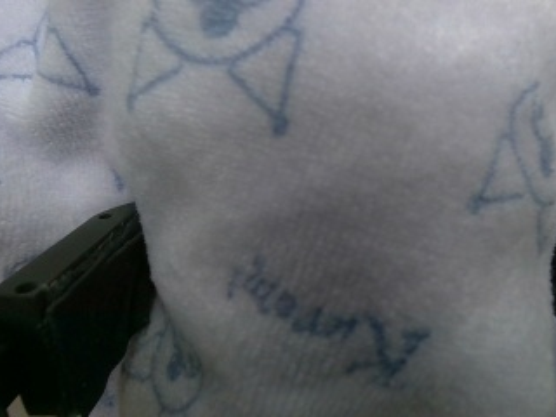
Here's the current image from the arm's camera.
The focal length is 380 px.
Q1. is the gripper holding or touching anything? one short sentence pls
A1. The black finger on the left seems to be touching the white printed cloth, but a firm grip isn't clear.

Q2. How much distance separates the camera from the white cloth @ (346, 216)? (in metres) Roughly is fine. Answer in JSON.
A2. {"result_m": 0.06}

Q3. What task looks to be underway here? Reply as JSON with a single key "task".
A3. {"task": "handling a piece of fabric, exact goal unclear"}

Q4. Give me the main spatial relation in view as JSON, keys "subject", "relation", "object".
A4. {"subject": "black gripper finger", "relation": "next to", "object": "white cloth with blue print"}

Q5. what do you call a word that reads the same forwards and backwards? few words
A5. A palindrome

Q6. I'd like the distance from the camera to the spot at (350, 275). (in metres) Roughly is fine. Answer in JSON.
A6. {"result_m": 0.06}

